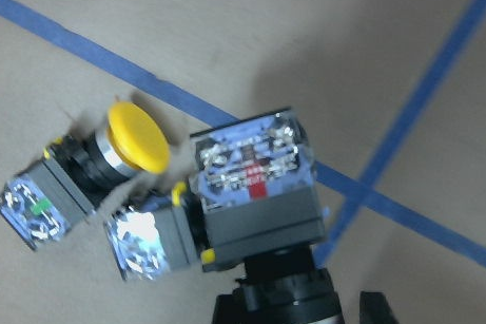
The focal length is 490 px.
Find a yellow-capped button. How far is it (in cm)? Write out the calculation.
Location: (138, 141)
Endpoints: (110, 108), (164, 170)
Apparent span = √((164 - 110)² + (170 - 108)²) = 82 px
True span ≈ 3.9 cm
Depth = focal length · true span / apparent span = 490 · 3.9 / 82 = 23.3 cm
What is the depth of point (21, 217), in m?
0.239
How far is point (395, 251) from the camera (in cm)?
27.9
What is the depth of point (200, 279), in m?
0.282
